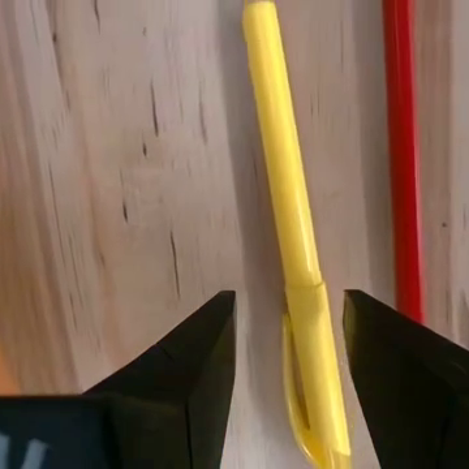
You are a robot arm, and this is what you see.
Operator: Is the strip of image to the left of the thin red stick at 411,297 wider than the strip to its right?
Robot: yes
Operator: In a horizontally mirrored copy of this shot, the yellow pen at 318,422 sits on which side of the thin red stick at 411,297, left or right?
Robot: right
